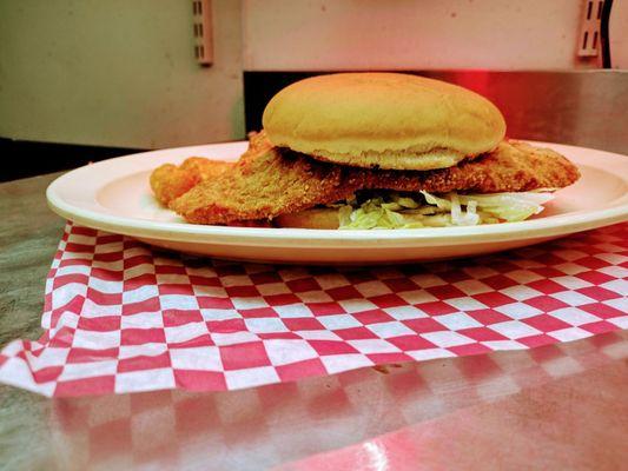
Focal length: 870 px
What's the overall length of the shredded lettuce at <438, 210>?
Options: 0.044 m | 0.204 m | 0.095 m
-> 0.095 m
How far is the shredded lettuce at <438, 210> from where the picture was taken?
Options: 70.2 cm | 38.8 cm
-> 38.8 cm
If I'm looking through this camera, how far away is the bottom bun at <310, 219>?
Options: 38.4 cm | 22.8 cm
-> 38.4 cm
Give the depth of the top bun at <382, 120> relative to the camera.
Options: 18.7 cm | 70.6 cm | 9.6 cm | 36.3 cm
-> 36.3 cm
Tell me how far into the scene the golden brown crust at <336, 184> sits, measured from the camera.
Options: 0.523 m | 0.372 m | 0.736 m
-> 0.372 m
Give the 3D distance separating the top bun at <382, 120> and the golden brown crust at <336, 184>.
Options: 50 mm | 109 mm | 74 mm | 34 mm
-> 34 mm
